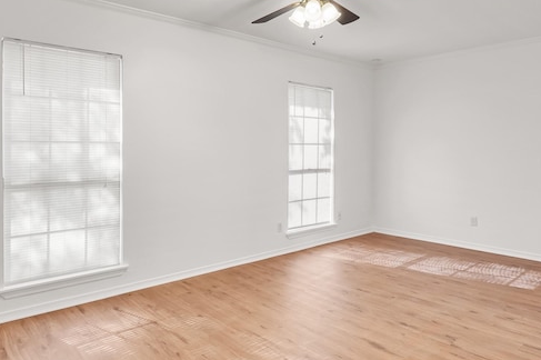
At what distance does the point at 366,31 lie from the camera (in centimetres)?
451

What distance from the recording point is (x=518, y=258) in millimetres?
5219

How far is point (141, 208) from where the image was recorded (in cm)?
381

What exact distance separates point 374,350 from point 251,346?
2.69 ft

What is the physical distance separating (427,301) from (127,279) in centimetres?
271

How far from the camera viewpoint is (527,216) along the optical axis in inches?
204

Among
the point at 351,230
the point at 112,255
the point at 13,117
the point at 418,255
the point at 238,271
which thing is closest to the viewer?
the point at 13,117

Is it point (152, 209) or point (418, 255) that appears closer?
point (152, 209)

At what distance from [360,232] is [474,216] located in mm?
1580

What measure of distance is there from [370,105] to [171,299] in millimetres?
4409

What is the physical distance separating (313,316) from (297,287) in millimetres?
677

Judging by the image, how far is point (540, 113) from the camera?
16.5 ft

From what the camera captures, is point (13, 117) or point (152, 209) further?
point (152, 209)

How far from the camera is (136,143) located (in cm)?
375

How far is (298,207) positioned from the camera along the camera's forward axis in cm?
546

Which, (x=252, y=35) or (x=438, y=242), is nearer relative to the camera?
(x=252, y=35)

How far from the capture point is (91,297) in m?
3.52

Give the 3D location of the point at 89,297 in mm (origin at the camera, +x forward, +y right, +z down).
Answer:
(3506, -1589, 1028)

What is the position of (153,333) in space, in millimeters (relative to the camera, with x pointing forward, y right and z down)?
(2925, -846, 1113)

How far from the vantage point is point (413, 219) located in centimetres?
618

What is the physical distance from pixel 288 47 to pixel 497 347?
3.78 metres

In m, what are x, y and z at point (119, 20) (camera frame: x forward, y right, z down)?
(3.59, -1.37, -1.44)

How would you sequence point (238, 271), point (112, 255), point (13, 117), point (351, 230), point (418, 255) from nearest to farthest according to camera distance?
point (13, 117) < point (112, 255) < point (238, 271) < point (418, 255) < point (351, 230)
